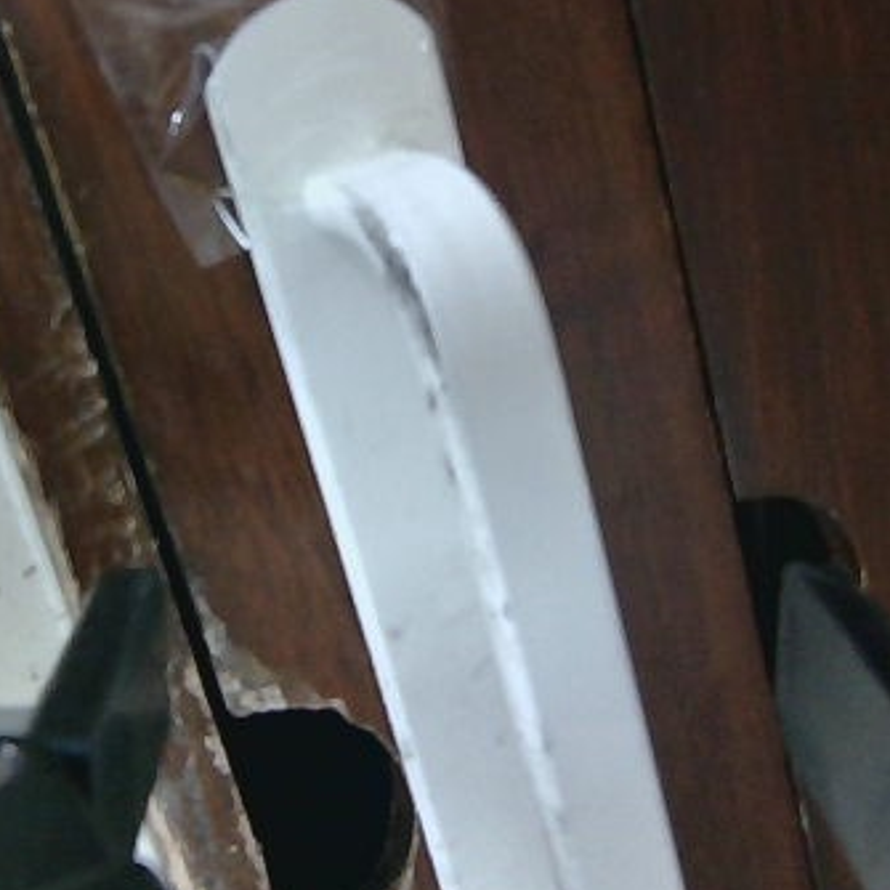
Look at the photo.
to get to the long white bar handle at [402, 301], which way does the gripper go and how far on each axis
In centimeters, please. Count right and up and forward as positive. -0.9, 4.2, -2.1
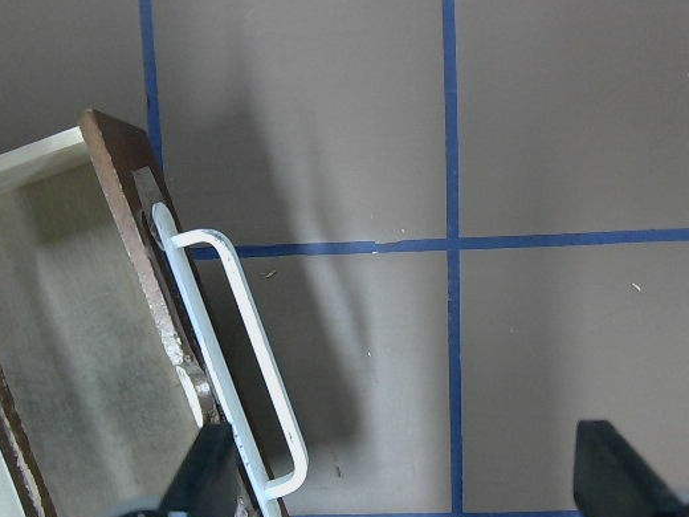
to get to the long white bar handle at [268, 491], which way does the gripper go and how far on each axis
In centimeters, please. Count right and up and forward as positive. -7.2, -12.6, 19.4
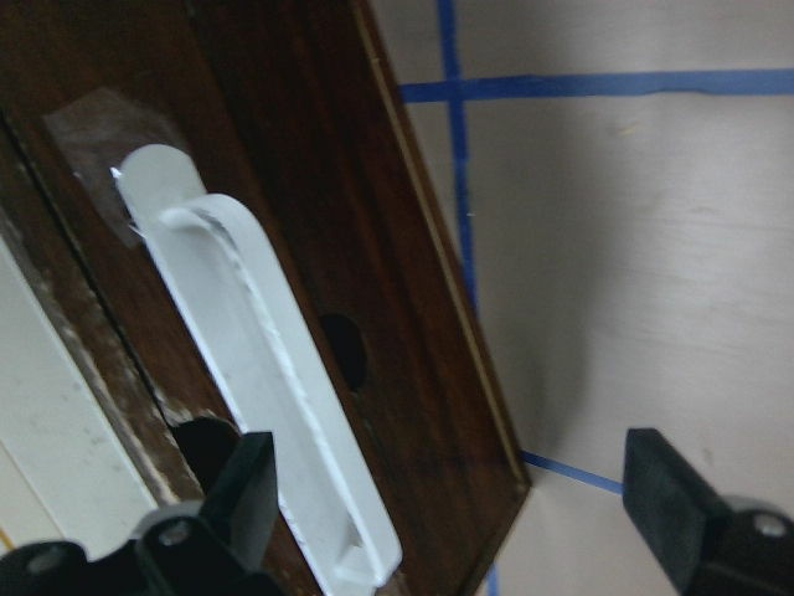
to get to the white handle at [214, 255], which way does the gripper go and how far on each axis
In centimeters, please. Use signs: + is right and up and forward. -7.9, 4.3, 5.0
